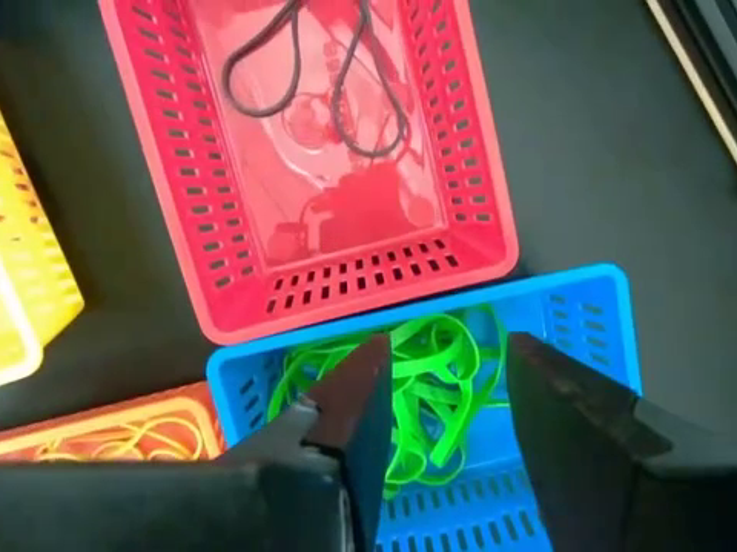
Determine whether the spot at pixel (36, 316) or the spot at pixel (337, 112) is closer to the camera.

The spot at pixel (36, 316), I think.

Depth comparison between the spot at pixel (251, 407) and the spot at pixel (72, 437): which is farther?

Farther: the spot at pixel (72, 437)

I need to know if the spot at pixel (691, 243) is closer than 0.1 meters to the camera.

no

Estimate how far from the lens the spot at pixel (542, 327) is. No need to be exact.

Around 0.23 meters.

What depth does the camera see the spot at pixel (43, 431) at? No need to be exact.

That's 0.22 meters.

Find the real distance, not the image one, between the spot at pixel (43, 431) and the spot at pixel (337, 112). No need to be exact.

Just about 0.19 meters.

